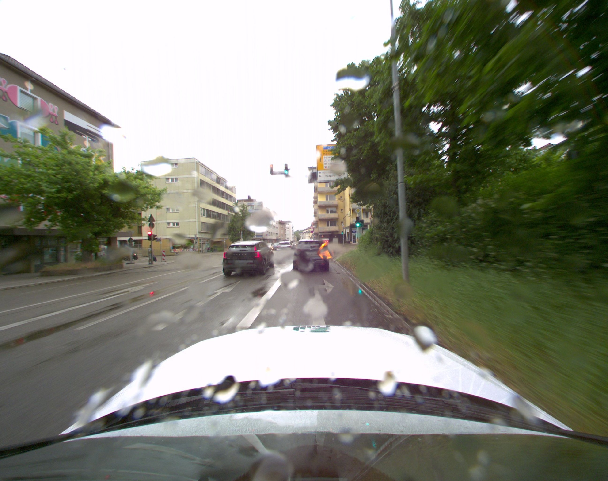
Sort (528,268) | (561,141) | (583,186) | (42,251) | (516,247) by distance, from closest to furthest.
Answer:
(561,141), (583,186), (528,268), (516,247), (42,251)

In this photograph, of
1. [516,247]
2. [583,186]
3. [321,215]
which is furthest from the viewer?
[321,215]

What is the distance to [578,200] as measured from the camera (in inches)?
134

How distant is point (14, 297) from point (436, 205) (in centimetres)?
1424

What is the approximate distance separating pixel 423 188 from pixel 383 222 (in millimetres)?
2017

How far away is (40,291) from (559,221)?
581 inches

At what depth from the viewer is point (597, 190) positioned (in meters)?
3.29

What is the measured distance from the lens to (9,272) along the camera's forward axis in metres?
17.3

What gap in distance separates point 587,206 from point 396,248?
545 centimetres

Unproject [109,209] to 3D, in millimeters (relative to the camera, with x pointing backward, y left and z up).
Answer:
(-15521, 13582, 2004)

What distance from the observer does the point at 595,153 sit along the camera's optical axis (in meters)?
2.85

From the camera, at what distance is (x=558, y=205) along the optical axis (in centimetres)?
350

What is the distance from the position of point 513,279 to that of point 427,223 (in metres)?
3.28

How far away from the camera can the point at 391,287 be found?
220 inches

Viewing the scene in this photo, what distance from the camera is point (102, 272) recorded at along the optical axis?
1467 centimetres

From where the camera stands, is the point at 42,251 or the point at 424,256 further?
the point at 42,251

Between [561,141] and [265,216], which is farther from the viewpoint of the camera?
[265,216]

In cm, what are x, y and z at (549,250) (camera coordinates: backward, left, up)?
(-383, -407, -19)

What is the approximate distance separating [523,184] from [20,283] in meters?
19.8

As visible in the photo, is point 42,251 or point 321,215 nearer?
point 42,251

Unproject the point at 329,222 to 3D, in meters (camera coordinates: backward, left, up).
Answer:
(-52.49, -4.82, 3.86)

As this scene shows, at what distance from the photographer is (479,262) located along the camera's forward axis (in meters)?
5.37

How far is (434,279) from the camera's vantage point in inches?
179
